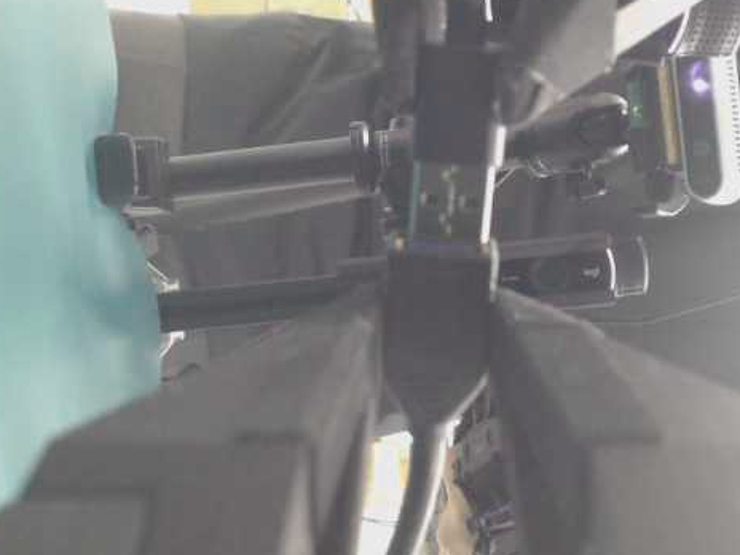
Checking: how far is pixel <2, 13> from my camera right now? A rough figure will do. Don't use digits.
Answer: forty-three centimetres
How far apart are pixel <633, 255> and pixel <13, 24> in real space, point to point? A rough figure will do. Don't use digits.
Answer: thirty-one centimetres
Can you tell how far pixel <29, 423> is from the camera? A rough figure will do. Don't use digits.
Answer: forty-two centimetres
Work out how far pixel <158, 370> is from pixel <58, 303>. A rough figure will do. Don't use digits.
Answer: ten centimetres
For the log: distance between pixel <29, 423> and pixel <2, 13>? A rough figure will do. Don't use digits.
Answer: seventeen centimetres
Please report the distance between the lens and pixel <158, 370>. A rough figure will do. Don't use digits.
Answer: fifty-four centimetres
